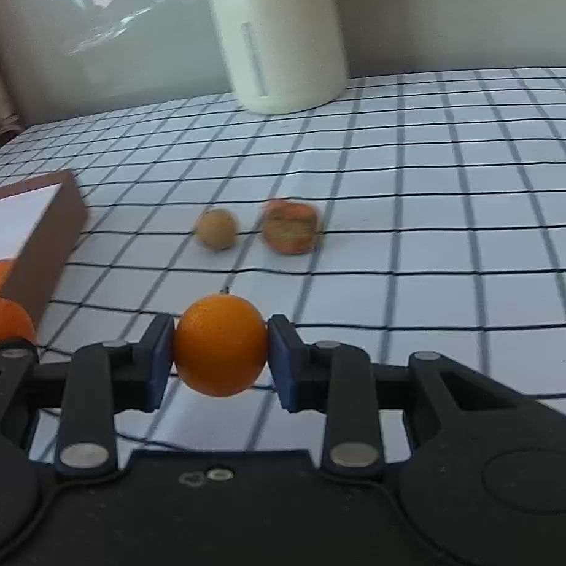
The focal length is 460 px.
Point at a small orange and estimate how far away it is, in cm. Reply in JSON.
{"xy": [220, 336], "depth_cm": 12.7}
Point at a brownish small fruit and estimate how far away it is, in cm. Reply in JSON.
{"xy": [217, 228], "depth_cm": 29.0}
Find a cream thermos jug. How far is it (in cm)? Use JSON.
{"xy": [274, 11], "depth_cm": 42.4}
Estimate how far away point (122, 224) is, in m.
0.367
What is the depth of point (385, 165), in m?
0.338
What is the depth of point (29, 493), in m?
0.046
